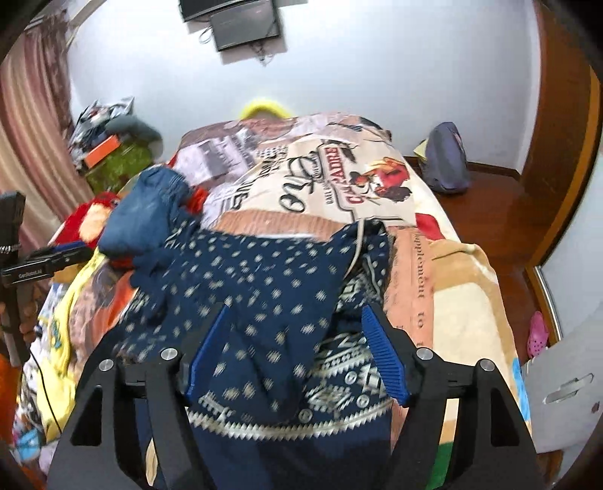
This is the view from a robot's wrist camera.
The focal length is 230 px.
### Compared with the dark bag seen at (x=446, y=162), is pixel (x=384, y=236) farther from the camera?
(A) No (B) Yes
A

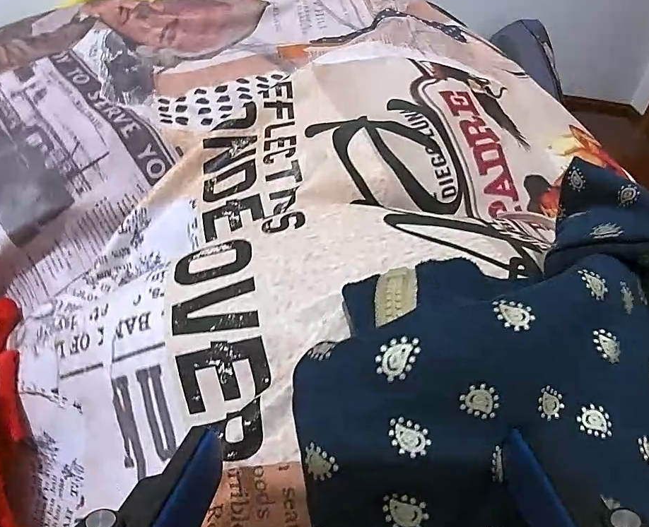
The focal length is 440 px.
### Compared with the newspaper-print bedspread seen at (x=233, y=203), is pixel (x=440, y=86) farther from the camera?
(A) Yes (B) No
A

